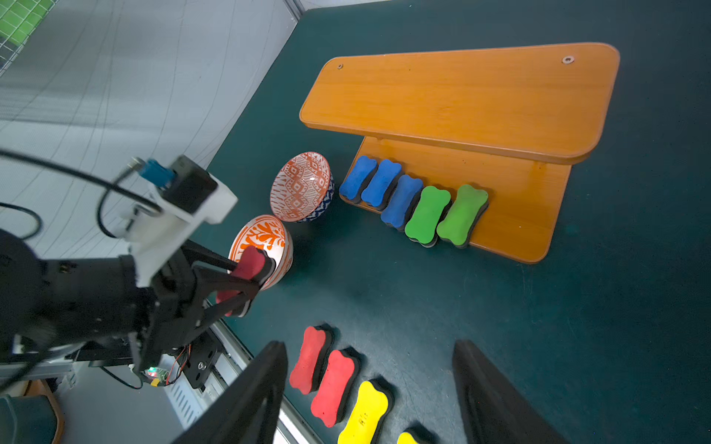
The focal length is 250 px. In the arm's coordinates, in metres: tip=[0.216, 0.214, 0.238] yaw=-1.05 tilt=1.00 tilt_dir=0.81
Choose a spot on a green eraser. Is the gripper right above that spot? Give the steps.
Green eraser: pixel (455, 228)
Going straight down, the gripper lands at: (445, 359)
Error right in the image ~ 0.034 m
Error up in the image ~ 0.132 m
Image right, in the arm's axes = (cos(yaw), sin(yaw)) = (cos(-1.05), sin(-1.05)) = (0.498, -0.867)
Image up, in the arm's axes = (-sin(yaw), cos(yaw)) = (0.867, 0.498)
Move = error right * image right + error up * image up = 0.034 * (0.498, -0.867) + 0.132 * (0.867, 0.498) = (0.131, 0.036) m
Goal = tip + move = (0.216, 0.214) + (0.131, 0.036) = (0.347, 0.250) m
Length of the move = sqrt(0.131**2 + 0.036**2) = 0.136 m
Lined up (within 0.02 m)? 0.136 >= 0.02, so no
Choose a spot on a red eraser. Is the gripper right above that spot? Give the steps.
Red eraser: pixel (341, 370)
Going straight down, the gripper lands at: (445, 359)
Error right in the image ~ -0.122 m
Error up in the image ~ -0.013 m
Image right, in the arm's axes = (cos(yaw), sin(yaw)) = (cos(-1.05), sin(-1.05)) = (0.498, -0.867)
Image up, in the arm's axes = (-sin(yaw), cos(yaw)) = (0.867, 0.498)
Move = error right * image right + error up * image up = -0.122 * (0.498, -0.867) + (-0.013) * (0.867, 0.498) = (-0.072, 0.099) m
Goal = tip + move = (0.216, 0.214) + (-0.072, 0.099) = (0.144, 0.313) m
Length of the move = sqrt((-0.072)**2 + 0.099**2) = 0.122 m
Lined up (within 0.02 m)? 0.122 >= 0.02, so no
